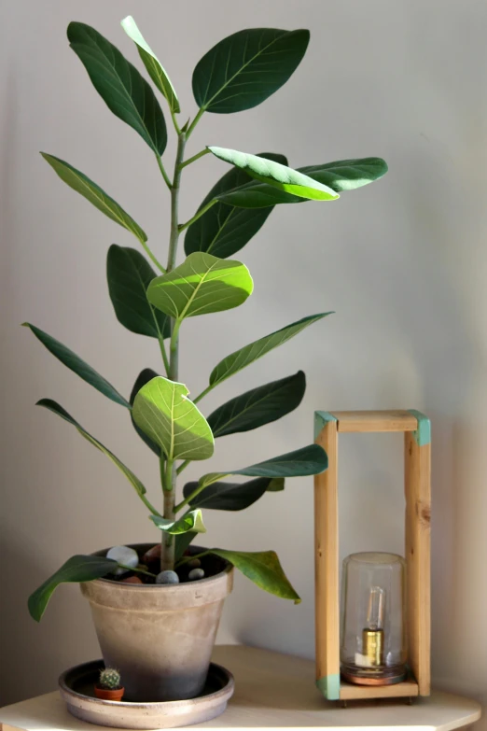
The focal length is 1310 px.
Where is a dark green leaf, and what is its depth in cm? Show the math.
Pixel: (318, 173)
Opposite edges: (221, 201), (385, 165)
Span in the image = √((385 - 221)² + (201 - 165)²) = 168 px
Real span ≈ 21.1 cm
Depth = focal length · real span / span in the image = 1310 · 21.1 / 168 = 164.5 cm
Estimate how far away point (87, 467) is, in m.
2.309
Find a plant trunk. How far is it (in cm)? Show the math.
Pixel: (172, 367)
Opposite edges: (168, 569), (183, 132)
Span in the image = √((183 - 168)² + (569 - 132)²) = 437 px
Real span ≈ 59.0 cm
Depth = focal length · real span / span in the image = 1310 · 59.0 / 437 = 176.9 cm
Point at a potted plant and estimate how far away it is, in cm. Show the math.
Pixel: (156, 306)
Opposite edges: (160, 698), (216, 45)
Span in the image = √((216 - 160)² + (698 - 45)²) = 655 px
Real span ≈ 86.4 cm
Depth = focal length · real span / span in the image = 1310 · 86.4 / 655 = 172.8 cm
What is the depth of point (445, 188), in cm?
187.4
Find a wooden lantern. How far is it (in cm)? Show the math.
Pixel: (412, 551)
Opposite edges: (373, 696), (376, 411)
Span in the image = √((376 - 373)² + (696 - 411)²) = 285 px
Real span ≈ 38.6 cm
Depth = focal length · real span / span in the image = 1310 · 38.6 / 285 = 177.4 cm
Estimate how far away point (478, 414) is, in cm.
185.4
